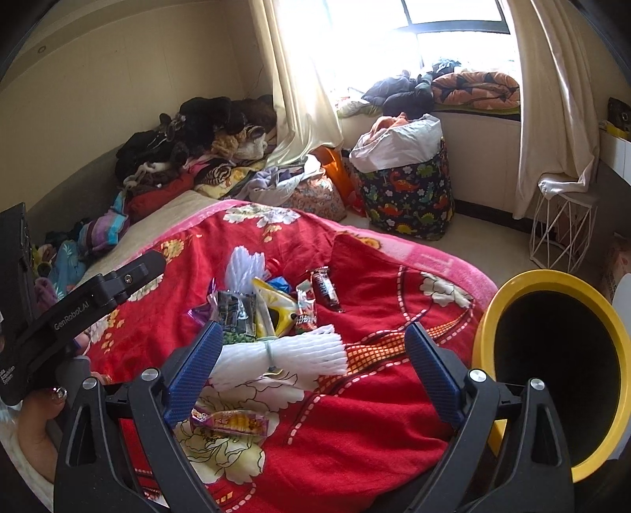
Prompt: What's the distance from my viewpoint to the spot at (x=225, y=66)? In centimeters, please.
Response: 186.4cm

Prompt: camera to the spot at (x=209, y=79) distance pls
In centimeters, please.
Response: 182.7cm

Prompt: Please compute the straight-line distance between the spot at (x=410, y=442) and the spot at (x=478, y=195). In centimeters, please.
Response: 145.7cm

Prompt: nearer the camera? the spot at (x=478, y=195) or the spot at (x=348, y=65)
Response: the spot at (x=478, y=195)

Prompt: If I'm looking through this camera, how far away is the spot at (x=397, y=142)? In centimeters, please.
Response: 94.6cm

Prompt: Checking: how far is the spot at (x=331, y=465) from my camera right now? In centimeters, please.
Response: 14.1cm

